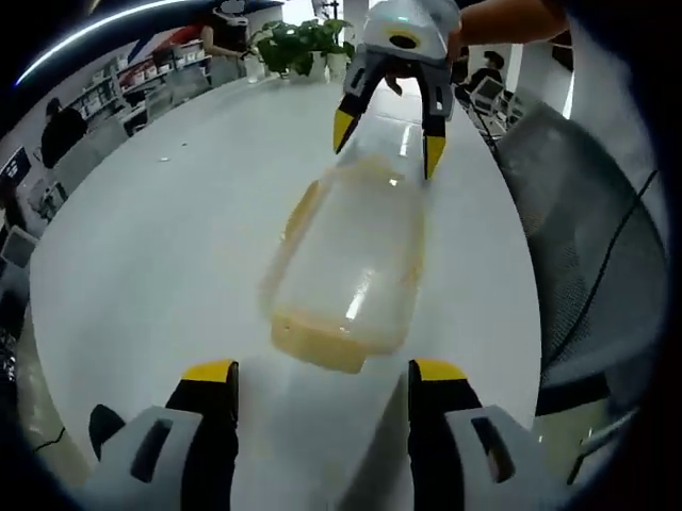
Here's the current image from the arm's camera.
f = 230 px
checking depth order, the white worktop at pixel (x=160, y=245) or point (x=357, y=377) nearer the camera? point (x=357, y=377)
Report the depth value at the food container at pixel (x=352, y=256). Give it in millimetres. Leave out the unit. 179
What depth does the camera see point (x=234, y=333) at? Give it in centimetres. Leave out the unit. 14
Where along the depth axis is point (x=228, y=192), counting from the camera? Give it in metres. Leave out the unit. 0.24
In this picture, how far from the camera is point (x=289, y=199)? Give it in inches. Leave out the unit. 9
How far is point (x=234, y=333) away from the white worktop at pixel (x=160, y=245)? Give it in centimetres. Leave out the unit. 15
